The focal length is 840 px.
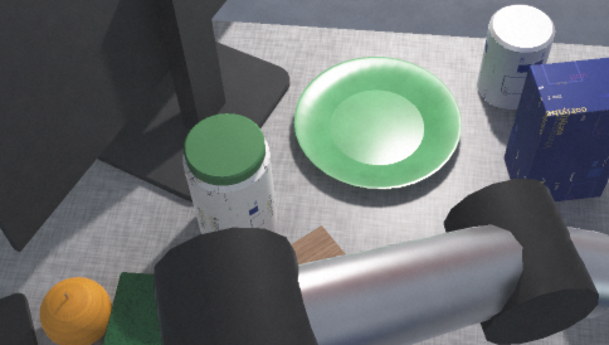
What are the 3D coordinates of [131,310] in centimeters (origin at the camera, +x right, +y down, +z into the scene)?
(-17.3, 13.8, 84.5)

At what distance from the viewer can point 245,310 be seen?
475mm

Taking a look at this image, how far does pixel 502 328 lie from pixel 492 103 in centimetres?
42.9

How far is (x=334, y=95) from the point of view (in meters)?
1.031

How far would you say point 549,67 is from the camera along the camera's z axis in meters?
0.844

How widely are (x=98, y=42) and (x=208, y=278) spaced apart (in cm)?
37.4

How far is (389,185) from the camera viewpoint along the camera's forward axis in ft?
3.091

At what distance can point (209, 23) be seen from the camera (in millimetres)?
910

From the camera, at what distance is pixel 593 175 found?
907 millimetres

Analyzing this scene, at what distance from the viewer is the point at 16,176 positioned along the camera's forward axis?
751 millimetres

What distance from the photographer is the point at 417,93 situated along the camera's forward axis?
3.373 ft

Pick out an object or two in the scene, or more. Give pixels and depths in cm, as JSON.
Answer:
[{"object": "sponge", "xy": [131, 325], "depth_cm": 83.6}, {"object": "can", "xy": [512, 53], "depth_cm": 93.7}, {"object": "plate", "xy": [378, 122], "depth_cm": 101.1}]

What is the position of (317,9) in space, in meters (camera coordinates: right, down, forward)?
(0.021, -0.254, 1.307)
